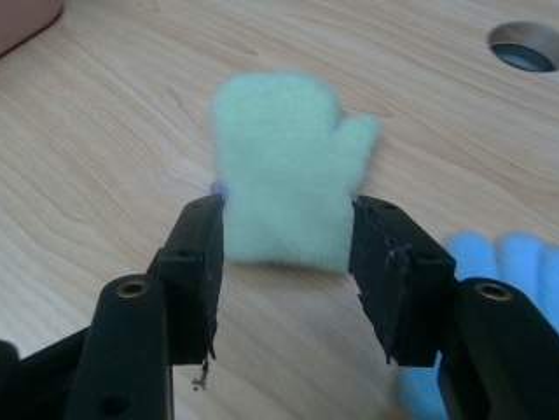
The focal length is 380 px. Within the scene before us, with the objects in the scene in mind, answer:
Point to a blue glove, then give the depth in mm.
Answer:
[533,280], 165 mm

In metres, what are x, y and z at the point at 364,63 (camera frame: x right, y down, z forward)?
(0.054, -0.094, 0.248)

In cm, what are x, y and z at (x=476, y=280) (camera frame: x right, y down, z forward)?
(3.7, 1.3, 7.5)

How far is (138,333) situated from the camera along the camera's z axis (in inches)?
2.29

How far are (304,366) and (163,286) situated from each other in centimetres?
10.4

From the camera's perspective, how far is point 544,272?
0.167 m

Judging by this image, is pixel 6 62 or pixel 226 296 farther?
pixel 6 62

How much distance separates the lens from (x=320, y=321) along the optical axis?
0.166 meters

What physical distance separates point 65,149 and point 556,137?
27.5cm

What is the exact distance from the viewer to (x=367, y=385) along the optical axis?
0.153m

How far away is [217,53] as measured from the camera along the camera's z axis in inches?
10.01

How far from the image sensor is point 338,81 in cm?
24.0

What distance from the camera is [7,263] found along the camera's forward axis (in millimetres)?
178

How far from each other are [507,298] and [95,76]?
0.261 meters

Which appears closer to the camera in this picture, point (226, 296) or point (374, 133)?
point (226, 296)

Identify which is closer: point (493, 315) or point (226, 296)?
point (493, 315)

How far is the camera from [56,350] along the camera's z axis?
6.1cm
